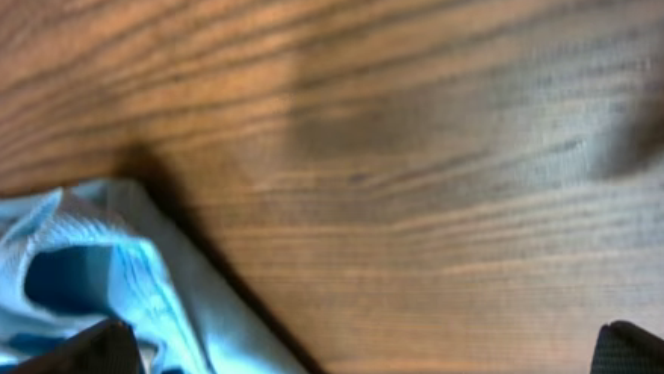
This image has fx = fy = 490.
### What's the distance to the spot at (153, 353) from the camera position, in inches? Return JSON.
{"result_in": 8.0}

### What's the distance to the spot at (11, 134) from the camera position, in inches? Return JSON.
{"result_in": 7.9}

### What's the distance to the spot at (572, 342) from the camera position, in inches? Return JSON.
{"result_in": 5.7}

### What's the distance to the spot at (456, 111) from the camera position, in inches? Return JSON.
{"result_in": 4.3}

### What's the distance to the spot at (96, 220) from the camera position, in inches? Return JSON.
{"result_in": 6.2}

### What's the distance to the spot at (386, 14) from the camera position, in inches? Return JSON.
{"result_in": 3.9}

